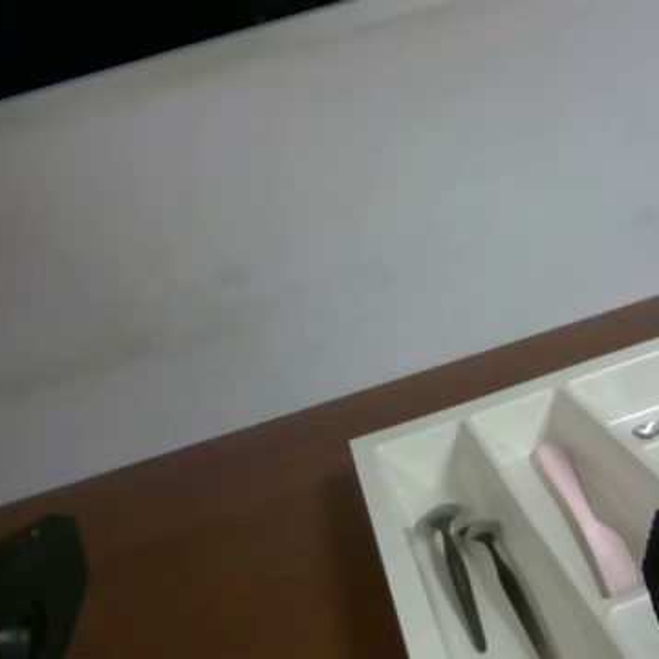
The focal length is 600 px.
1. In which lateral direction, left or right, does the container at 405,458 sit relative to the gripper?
My answer: right.
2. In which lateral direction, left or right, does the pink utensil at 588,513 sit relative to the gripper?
My answer: right.
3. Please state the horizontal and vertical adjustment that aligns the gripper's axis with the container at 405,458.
To line the gripper up with the container at 405,458 in its own frame, it should move 2.8 cm right and 22.4 cm down.
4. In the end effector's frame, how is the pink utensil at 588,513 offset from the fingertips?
The gripper should go 14.8 cm right, 21.5 cm down and 23.6 cm forward.
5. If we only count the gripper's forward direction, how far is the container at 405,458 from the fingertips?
30.6 cm from the fingertips.
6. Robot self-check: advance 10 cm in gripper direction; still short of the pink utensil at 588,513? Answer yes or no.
yes
